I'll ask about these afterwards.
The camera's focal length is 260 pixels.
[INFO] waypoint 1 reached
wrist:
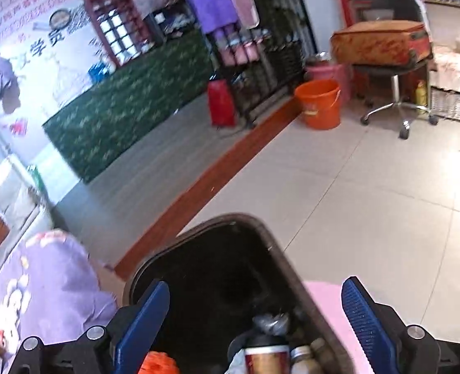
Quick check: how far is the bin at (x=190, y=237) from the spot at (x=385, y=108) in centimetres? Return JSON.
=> {"value_cm": 152.5}
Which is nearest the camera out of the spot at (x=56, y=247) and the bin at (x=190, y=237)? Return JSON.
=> {"value": "bin at (x=190, y=237)"}
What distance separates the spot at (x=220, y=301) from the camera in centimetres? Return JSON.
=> {"value_cm": 40.5}
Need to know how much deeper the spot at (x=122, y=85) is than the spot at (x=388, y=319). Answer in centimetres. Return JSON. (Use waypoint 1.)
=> {"value_cm": 210.6}
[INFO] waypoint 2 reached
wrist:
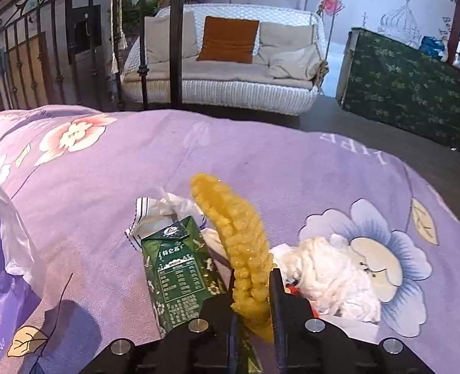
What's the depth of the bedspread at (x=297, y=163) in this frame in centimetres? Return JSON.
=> {"value_cm": 29.2}
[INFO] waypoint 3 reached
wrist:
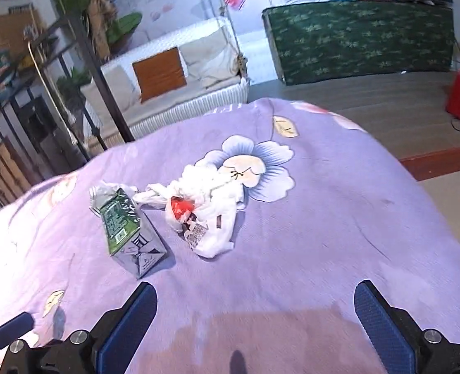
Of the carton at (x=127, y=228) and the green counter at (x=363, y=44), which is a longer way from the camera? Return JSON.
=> {"value": "green counter"}
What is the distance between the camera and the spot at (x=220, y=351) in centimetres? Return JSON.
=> {"value_cm": 14.9}
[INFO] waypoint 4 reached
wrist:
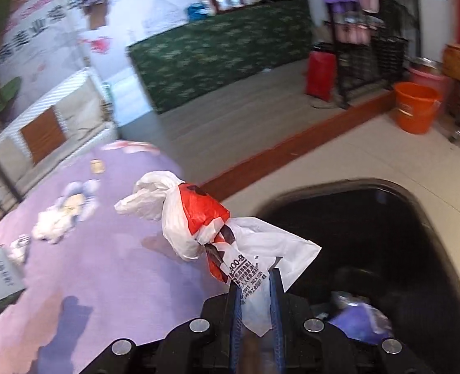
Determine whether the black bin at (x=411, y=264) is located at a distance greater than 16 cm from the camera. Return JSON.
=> {"value": true}
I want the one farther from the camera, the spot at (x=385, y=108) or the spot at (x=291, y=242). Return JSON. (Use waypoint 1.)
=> {"value": "spot at (x=385, y=108)"}
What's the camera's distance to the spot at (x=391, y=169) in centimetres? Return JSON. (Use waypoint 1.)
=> {"value_cm": 104.7}
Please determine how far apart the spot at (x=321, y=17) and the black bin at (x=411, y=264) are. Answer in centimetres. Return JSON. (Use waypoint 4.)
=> {"value_cm": 288.4}
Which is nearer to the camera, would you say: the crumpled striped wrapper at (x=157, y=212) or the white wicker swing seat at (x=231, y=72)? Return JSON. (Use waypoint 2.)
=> {"value": "crumpled striped wrapper"}
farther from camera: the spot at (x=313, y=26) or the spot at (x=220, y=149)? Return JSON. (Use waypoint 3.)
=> {"value": "spot at (x=313, y=26)"}
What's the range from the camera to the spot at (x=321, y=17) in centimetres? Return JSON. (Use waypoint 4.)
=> {"value_cm": 221.0}
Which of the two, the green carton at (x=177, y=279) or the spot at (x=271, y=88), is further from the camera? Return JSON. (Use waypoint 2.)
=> {"value": "spot at (x=271, y=88)"}
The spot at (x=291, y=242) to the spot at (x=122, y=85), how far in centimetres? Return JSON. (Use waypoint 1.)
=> {"value_cm": 213.7}
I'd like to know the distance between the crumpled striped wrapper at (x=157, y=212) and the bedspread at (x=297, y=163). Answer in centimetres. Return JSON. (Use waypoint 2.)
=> {"value_cm": 17.9}
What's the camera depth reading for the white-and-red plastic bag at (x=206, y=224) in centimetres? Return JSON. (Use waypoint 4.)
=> {"value_cm": 11.7}
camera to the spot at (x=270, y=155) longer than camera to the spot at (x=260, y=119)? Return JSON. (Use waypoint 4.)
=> {"value": false}
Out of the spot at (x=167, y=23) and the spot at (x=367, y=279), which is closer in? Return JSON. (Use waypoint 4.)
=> {"value": "spot at (x=367, y=279)"}
